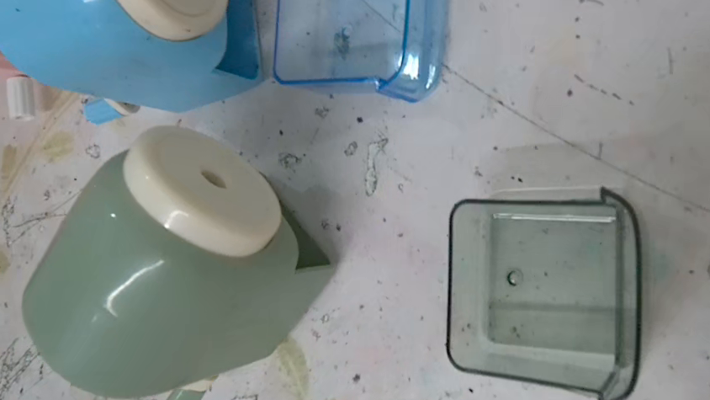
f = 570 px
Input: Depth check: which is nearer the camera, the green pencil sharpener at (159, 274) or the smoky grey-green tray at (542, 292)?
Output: The green pencil sharpener
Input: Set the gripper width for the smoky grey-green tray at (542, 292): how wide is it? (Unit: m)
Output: 0.066 m
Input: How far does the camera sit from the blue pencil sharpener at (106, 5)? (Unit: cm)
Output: 17.7 cm
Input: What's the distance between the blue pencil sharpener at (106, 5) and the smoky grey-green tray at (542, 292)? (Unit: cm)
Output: 16.5 cm
